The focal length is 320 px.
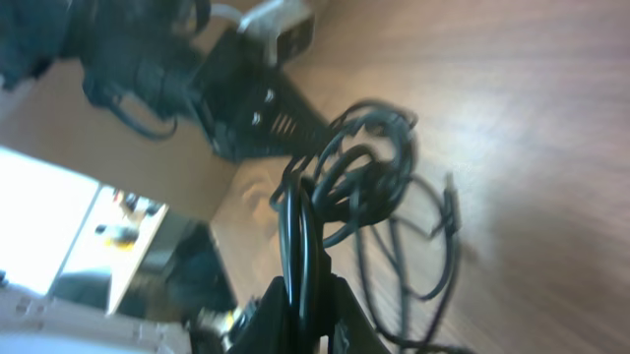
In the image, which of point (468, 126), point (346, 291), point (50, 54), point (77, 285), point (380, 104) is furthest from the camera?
point (77, 285)

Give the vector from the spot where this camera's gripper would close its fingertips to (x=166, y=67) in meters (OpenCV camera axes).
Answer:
(-0.101, -0.111, 0.127)

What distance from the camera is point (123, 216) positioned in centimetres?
193.1

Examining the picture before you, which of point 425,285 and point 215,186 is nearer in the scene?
point 425,285

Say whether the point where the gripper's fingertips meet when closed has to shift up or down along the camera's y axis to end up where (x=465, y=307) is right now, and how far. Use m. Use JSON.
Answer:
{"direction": "down", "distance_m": 0.092}

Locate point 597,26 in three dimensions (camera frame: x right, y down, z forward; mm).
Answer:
(277, -146, 308)

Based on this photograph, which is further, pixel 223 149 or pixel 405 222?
pixel 405 222

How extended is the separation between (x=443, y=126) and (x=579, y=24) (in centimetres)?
16.2

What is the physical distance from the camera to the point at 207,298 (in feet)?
6.671

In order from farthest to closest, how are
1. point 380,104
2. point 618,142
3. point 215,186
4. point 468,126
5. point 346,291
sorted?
point 215,186 > point 380,104 > point 468,126 > point 618,142 > point 346,291

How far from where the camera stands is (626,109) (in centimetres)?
26.6

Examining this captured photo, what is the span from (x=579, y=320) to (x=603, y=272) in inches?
1.60

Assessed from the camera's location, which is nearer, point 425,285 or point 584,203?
point 584,203

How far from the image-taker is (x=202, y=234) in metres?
2.012

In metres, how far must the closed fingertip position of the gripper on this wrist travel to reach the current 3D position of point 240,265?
0.629

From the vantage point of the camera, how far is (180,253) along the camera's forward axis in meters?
2.191

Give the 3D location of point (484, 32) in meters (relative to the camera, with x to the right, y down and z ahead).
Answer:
(0.223, -0.185, 0.406)

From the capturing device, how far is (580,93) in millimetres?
297

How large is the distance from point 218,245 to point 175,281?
1.462 m

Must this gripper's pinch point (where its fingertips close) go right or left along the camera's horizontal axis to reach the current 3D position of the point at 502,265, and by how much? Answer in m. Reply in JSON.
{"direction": "right", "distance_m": 0.178}

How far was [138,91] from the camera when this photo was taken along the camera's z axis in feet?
0.759

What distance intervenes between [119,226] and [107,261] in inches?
19.78

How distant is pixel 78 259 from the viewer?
85.08 inches

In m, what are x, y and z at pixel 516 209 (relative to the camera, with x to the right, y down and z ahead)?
(0.196, 0.032, 0.304)

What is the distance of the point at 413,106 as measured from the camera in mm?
458

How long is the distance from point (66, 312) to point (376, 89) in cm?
50.3

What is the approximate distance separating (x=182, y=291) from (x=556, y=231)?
6.811ft
